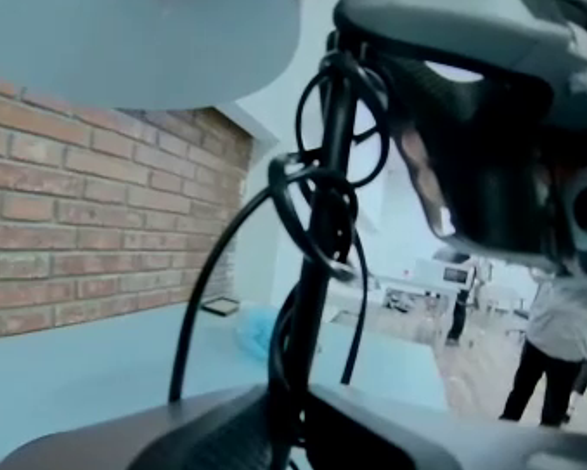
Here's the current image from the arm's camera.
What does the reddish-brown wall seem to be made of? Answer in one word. Brick
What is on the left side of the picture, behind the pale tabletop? It is a wall with a brick pattern.
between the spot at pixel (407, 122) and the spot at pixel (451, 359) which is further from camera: the spot at pixel (451, 359)
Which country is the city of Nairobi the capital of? Nairobi is the capital of Kenya.
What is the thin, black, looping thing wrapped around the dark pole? It is a black cable.
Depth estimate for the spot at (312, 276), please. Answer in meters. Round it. 0.1 m
